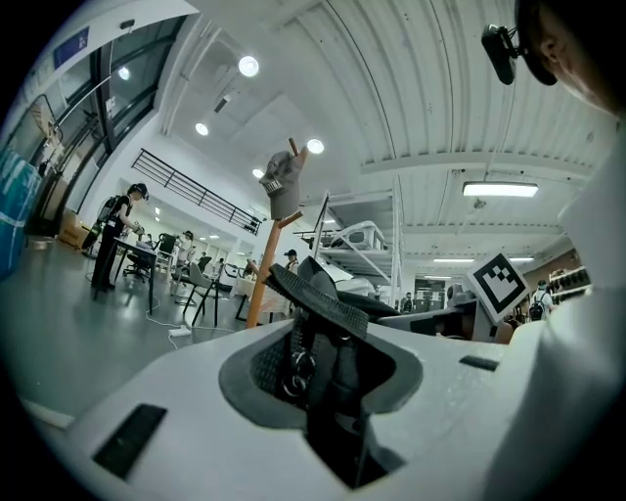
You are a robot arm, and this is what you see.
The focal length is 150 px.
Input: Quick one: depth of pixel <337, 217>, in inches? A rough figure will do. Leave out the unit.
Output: 56
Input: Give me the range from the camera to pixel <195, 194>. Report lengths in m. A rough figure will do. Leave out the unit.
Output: 4.07
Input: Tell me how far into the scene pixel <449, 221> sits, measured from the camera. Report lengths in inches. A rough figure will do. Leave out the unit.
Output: 96
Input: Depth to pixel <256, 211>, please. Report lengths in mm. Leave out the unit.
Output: 6005
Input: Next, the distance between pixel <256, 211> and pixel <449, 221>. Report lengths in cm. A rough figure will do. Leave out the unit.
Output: 650
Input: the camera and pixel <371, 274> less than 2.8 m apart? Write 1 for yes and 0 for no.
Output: 1
